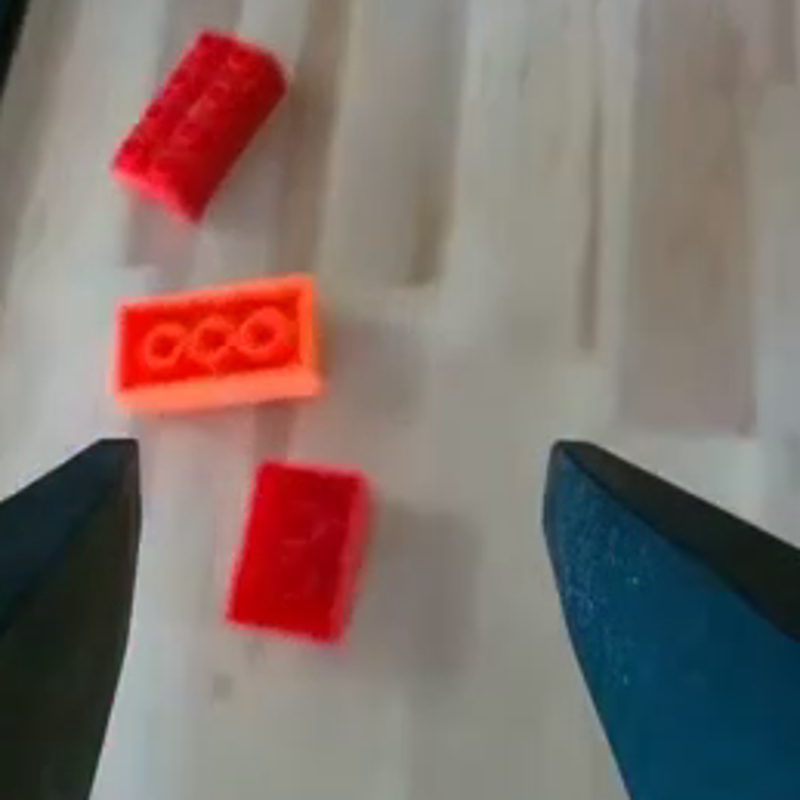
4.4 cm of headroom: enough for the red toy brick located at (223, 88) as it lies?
Yes.
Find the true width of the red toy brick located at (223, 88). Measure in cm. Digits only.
3.7
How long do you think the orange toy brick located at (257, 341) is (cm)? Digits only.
6.5
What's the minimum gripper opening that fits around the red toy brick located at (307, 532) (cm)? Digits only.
3.3
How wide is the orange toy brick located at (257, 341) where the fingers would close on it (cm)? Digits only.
3.5
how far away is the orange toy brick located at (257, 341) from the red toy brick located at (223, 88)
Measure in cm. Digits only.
9.5
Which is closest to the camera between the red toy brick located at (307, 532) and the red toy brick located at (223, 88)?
red toy brick located at (307, 532)
